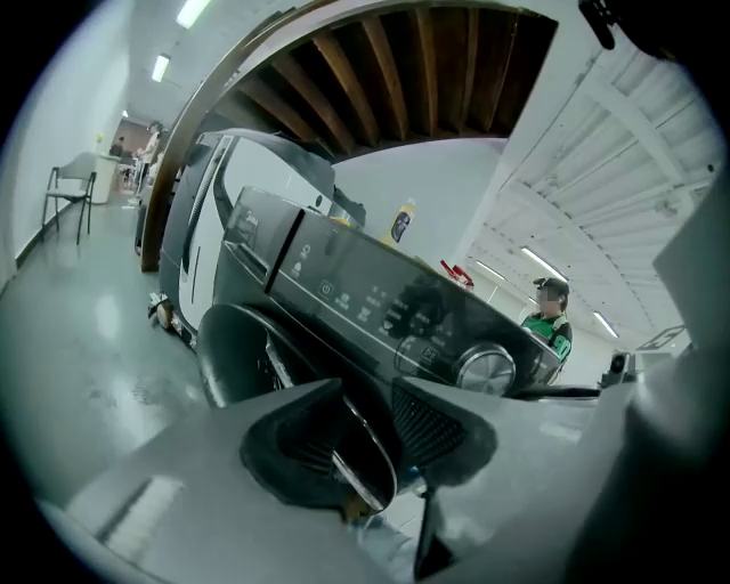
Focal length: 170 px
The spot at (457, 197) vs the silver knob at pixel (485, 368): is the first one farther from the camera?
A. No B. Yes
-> B.
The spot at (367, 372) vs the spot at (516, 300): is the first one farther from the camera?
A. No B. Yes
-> A.
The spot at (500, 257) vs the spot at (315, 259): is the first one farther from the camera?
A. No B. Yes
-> B.
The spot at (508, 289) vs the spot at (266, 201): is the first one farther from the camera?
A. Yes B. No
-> A.
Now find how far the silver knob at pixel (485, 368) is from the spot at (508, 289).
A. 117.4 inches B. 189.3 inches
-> B.
